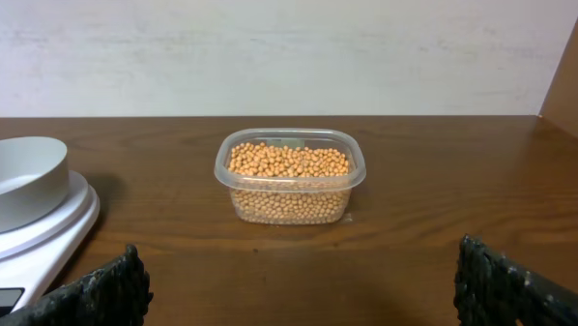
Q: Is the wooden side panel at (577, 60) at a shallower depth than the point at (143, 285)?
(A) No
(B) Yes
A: A
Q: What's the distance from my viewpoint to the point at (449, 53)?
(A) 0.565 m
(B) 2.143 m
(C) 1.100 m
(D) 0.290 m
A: A
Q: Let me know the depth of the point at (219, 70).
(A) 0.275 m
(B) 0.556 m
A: B
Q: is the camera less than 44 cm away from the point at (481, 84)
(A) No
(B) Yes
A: A
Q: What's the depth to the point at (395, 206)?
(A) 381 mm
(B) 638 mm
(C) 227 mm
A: A
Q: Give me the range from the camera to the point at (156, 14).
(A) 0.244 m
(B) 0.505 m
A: B
